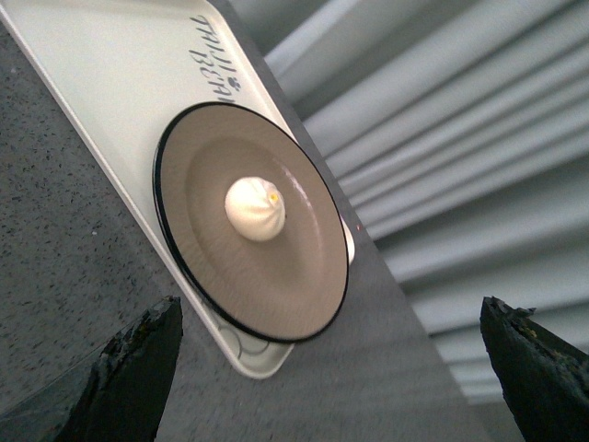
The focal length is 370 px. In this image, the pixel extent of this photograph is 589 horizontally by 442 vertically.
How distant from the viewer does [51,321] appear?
21.0cm

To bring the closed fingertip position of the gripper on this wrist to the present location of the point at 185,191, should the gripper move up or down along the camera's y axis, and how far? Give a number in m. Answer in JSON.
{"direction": "up", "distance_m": 0.049}

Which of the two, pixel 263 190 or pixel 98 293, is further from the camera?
pixel 263 190

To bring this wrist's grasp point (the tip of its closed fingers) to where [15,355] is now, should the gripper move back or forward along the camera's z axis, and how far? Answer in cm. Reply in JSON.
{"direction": "forward", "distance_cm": 9.2}

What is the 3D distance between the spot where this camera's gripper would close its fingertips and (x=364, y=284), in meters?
0.414

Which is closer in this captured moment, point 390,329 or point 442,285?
point 390,329

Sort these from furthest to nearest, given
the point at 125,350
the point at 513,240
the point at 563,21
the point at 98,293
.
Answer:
1. the point at 513,240
2. the point at 563,21
3. the point at 98,293
4. the point at 125,350

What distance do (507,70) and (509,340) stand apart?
41.8 centimetres

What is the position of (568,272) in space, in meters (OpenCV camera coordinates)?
(0.360, 0.061, 0.477)

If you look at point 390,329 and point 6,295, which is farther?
point 390,329

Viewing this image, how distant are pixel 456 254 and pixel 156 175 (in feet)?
1.417

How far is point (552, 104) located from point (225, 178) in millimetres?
364

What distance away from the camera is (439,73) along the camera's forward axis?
43.7 cm

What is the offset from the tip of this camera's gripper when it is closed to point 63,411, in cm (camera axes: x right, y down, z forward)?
(-4.6, 0.8, -4.0)

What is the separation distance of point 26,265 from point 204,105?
17.9 centimetres

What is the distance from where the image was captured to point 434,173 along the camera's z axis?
0.492 m

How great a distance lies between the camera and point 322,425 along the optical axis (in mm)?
340

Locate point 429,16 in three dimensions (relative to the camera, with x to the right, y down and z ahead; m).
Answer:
(0.166, -0.259, 0.449)

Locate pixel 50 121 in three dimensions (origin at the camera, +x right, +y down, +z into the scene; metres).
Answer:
(-0.173, -0.074, 0.257)

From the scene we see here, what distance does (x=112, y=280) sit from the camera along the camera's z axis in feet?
0.807

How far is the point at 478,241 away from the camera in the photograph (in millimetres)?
506

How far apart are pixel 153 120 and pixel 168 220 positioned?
0.134 m

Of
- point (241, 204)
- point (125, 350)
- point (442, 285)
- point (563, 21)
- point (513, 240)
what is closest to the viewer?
point (125, 350)

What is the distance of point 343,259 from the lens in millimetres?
389

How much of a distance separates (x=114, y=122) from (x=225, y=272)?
15.1 cm

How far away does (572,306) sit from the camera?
1.644 ft

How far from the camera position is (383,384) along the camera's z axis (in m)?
0.441
